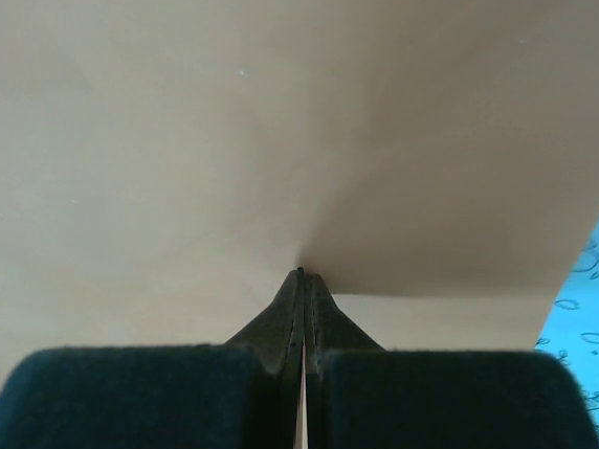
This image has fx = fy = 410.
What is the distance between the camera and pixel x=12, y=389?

3.3 cm.

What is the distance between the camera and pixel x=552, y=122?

9.8 cm.

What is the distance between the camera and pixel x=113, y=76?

12.9 cm.

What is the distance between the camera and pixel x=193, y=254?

15.9 cm.

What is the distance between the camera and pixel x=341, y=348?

8.0 cm.

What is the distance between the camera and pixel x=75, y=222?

17.0 cm.

